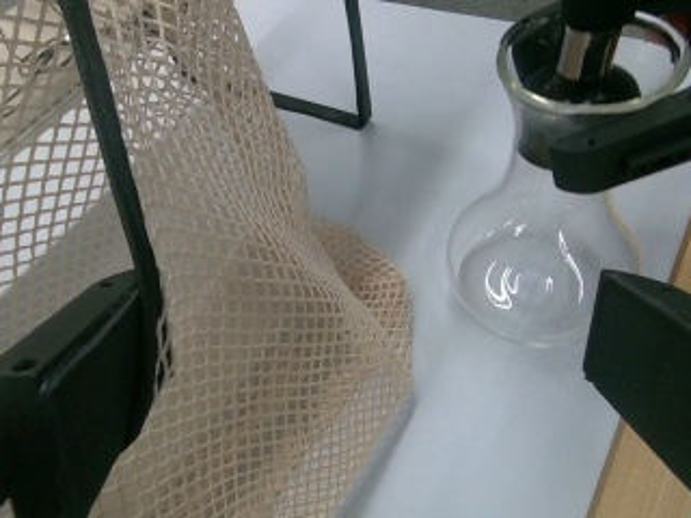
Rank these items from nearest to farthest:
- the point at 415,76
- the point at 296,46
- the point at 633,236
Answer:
the point at 633,236 < the point at 415,76 < the point at 296,46

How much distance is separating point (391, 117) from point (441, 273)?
0.143 m

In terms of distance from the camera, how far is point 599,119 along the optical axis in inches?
5.52

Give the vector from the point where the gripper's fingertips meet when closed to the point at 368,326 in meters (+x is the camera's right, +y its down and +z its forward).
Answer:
(0.004, 0.029, 0.135)

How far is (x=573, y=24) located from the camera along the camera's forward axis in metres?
0.139

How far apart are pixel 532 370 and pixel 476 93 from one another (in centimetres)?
21.6

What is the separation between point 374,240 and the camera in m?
0.298

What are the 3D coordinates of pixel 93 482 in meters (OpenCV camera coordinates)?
(-0.037, 0.033, 0.068)

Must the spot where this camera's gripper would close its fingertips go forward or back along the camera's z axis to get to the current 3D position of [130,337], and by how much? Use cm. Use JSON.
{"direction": "back", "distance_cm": 3.6}

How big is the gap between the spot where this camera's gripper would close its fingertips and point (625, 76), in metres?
0.106

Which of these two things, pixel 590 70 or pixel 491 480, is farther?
pixel 491 480

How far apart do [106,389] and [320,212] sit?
0.254 meters

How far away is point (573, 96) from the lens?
14.7 centimetres

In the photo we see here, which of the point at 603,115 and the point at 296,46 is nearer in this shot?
the point at 603,115

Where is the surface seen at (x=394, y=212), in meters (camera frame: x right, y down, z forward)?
(0.032, -0.030, 0.308)

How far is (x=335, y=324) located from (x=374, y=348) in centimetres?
2.4

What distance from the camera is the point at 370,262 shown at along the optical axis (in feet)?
0.875

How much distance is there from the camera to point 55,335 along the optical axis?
0.065 metres

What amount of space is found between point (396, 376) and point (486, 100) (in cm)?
22.4

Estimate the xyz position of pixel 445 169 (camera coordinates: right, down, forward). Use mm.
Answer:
(68, -61, 320)

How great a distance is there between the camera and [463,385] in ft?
0.788

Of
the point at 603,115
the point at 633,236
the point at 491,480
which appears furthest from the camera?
the point at 633,236

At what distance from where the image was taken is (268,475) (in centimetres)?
22.6

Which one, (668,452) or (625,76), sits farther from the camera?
(625,76)

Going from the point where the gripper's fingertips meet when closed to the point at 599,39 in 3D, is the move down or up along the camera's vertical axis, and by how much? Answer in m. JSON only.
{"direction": "up", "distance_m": 0.070}

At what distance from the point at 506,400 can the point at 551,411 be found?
0.068 ft

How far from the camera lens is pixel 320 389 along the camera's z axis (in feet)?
0.796
